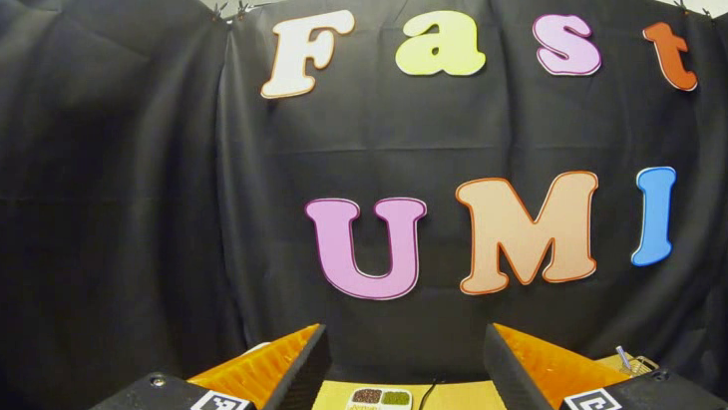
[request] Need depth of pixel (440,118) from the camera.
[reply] It's about 82.0 centimeters away.
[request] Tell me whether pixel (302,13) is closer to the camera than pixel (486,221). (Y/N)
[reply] N.
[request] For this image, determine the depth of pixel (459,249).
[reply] Pixel (459,249) sits about 79.3 centimeters away.
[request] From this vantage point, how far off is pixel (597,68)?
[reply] Roughly 69.3 centimeters.
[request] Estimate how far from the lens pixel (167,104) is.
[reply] 75.3 centimeters or so.
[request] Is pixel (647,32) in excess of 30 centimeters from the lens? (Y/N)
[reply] Y.
